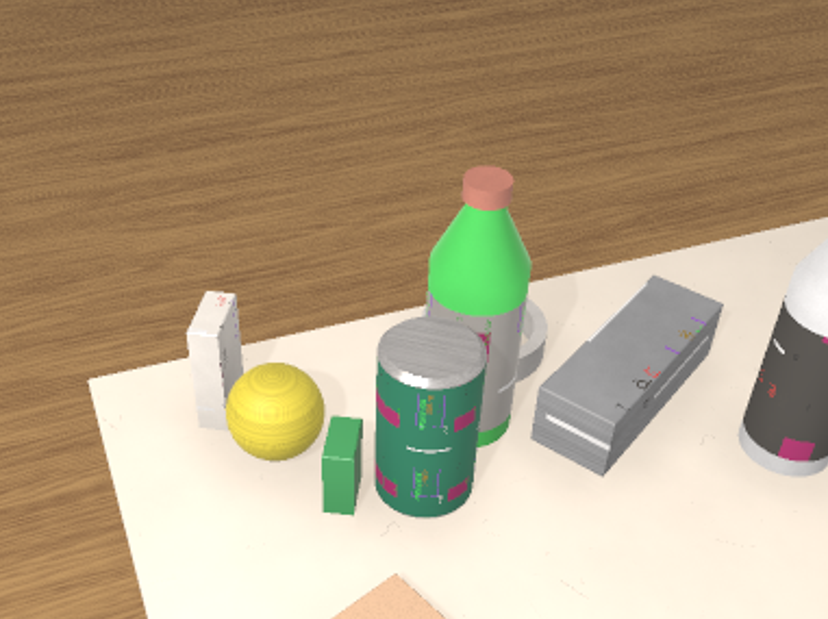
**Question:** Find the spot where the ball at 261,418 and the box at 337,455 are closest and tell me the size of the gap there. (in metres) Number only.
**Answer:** 0.012

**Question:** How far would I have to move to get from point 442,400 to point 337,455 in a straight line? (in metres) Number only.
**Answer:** 0.083

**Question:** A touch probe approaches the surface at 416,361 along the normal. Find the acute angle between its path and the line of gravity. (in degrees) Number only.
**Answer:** 0

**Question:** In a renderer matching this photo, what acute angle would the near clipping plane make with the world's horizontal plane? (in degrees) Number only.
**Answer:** 52

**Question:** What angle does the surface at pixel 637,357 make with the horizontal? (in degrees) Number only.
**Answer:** 0

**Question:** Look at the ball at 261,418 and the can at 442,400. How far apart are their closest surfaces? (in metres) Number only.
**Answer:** 0.040

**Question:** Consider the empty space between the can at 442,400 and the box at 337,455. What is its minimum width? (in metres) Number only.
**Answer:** 0.009

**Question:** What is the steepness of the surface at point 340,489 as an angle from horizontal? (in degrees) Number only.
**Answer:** 90

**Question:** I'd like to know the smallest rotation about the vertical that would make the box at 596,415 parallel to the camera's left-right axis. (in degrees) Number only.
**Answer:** 53

